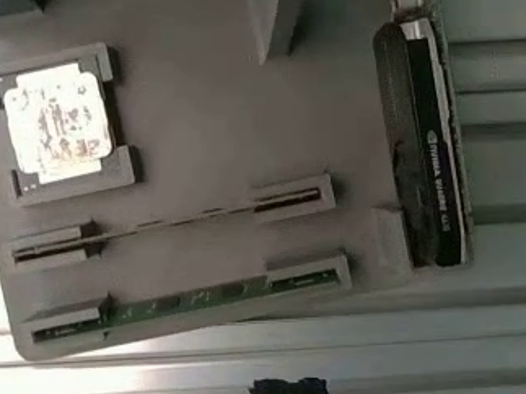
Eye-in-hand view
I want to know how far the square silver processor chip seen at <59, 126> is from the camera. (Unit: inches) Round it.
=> Approx. 11 inches.
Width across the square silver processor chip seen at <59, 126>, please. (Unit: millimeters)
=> Approx. 44 millimeters.
